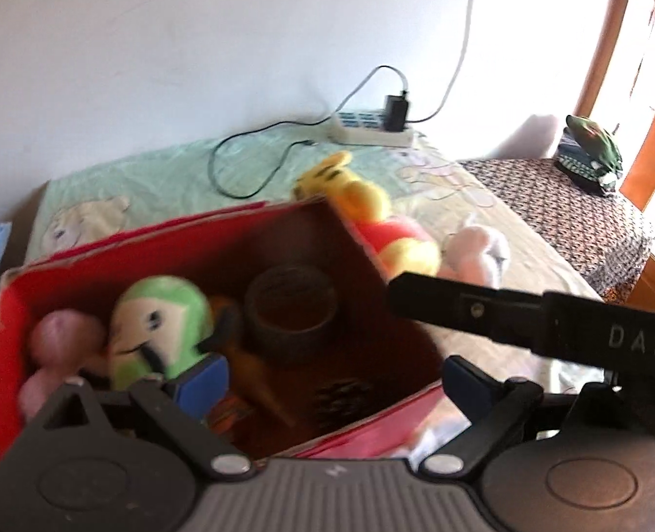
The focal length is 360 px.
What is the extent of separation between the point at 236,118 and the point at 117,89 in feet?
0.784

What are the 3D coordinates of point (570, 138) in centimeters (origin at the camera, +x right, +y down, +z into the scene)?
(83.2, -44.6, 99.1)

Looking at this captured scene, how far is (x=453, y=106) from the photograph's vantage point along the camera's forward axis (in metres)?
0.854

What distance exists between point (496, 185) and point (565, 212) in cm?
22.4

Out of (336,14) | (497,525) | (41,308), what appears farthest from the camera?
(336,14)

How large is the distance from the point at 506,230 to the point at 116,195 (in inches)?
24.36

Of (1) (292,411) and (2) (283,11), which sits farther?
(2) (283,11)

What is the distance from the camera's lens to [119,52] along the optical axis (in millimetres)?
444

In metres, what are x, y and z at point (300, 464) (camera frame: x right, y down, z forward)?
(-0.005, 0.037, 0.060)

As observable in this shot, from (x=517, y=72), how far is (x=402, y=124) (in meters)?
0.558

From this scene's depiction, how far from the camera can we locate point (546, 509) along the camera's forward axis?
0.042 metres

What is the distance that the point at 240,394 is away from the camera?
27.6 centimetres

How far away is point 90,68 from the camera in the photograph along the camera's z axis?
43.5 cm

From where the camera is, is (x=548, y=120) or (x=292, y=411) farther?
(x=548, y=120)

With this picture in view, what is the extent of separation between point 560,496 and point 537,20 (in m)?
1.165

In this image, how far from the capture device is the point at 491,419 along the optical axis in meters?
0.075

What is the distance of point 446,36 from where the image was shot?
27.34 inches

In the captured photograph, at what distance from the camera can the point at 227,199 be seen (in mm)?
506

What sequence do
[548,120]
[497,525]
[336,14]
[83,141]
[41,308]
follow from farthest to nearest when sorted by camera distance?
[548,120], [336,14], [83,141], [41,308], [497,525]

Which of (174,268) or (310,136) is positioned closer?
(174,268)

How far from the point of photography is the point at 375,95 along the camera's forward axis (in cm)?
74.0

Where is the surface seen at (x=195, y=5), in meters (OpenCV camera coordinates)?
(-0.220, -0.426, 0.453)

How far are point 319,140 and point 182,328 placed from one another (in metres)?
0.530
